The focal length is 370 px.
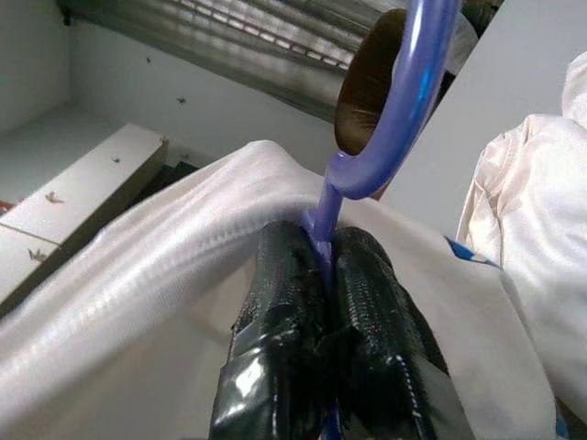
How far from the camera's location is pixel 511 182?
0.286 m

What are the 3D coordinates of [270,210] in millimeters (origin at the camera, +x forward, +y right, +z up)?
(90, -6, 1)

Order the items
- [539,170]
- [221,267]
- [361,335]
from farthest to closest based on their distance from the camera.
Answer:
[539,170] > [221,267] > [361,335]

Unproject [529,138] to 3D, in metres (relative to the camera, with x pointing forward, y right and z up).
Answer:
(0.292, 0.191, 0.062)

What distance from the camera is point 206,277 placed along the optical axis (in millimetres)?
91

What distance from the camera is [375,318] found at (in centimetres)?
6.1

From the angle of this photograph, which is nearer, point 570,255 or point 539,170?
point 570,255

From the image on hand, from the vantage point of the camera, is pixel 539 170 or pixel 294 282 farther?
pixel 539 170

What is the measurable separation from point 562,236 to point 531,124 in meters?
0.131

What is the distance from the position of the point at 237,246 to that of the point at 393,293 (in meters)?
0.040

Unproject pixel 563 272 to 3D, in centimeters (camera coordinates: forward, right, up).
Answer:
(20.2, 15.1, -3.2)

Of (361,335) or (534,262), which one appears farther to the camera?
(534,262)

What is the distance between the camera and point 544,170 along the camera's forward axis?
0.854 ft

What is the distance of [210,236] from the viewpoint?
0.296 ft

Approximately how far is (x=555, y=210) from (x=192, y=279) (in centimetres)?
24.2

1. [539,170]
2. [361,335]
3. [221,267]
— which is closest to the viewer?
[361,335]

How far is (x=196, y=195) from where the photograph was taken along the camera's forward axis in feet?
0.521

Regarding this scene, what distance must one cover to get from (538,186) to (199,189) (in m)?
0.236

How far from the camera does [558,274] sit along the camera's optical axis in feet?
0.669

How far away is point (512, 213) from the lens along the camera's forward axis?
26.8 cm

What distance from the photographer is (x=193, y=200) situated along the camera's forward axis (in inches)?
6.11

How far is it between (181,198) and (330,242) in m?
0.101
